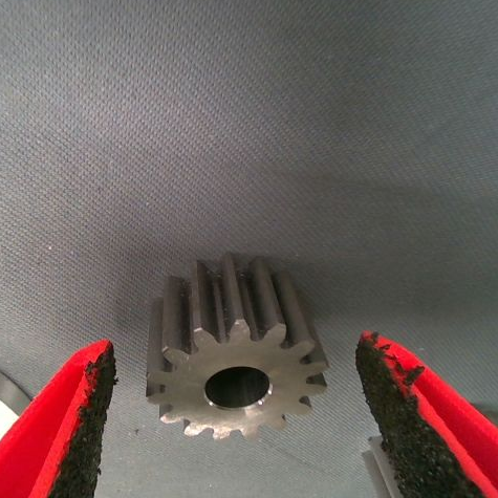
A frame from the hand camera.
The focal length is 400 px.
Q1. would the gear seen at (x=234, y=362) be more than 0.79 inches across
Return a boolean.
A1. true

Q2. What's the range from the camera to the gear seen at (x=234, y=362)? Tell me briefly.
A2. Looks like 3.3 inches.

